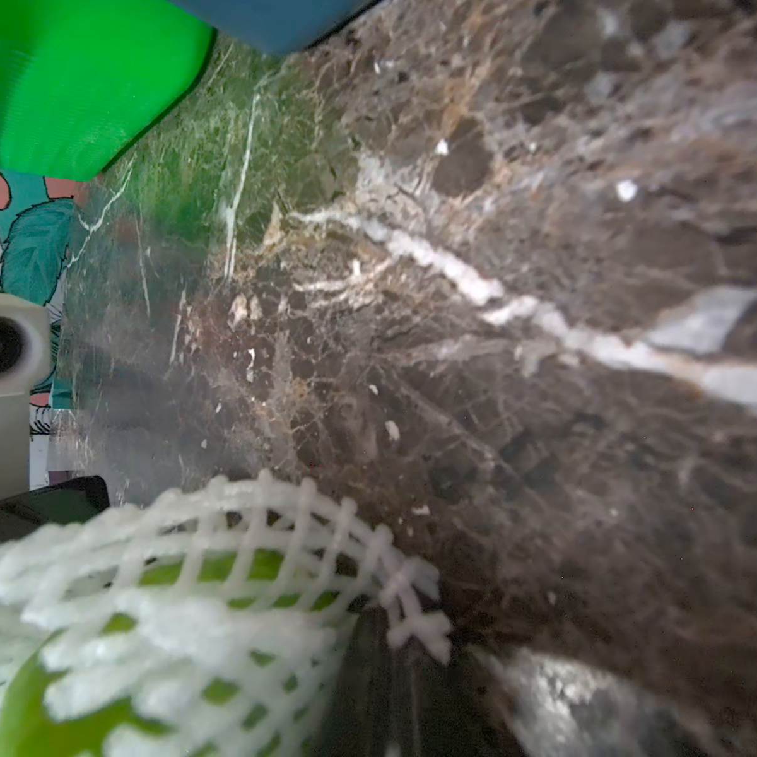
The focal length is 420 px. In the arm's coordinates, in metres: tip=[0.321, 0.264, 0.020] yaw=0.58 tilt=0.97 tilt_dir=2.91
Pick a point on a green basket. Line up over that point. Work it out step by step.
Green basket: pixel (49, 80)
Spot straight below the gripper: (388, 631)
Gap right in the picture: about -0.170 m
Gap up in the picture: about 0.204 m
Picture right, in the arm's axes = (cos(yaw), sin(yaw)) = (cos(0.58), sin(0.58)) = (0.836, 0.548)
Picture up, in the arm's axes = (-sin(yaw), cos(yaw)) = (-0.548, 0.836)
Move = gap right * picture right + gap up * picture up = -0.170 * (0.836, 0.548) + 0.204 * (-0.548, 0.836) = (-0.254, 0.077) m
Goal = tip + move = (0.321, 0.264) + (-0.254, 0.077) = (0.067, 0.341) m
Length of the move = sqrt((-0.254)^2 + 0.077^2) = 0.265 m
Already lined up (within 0.02 m)? 0.265 >= 0.02, so no
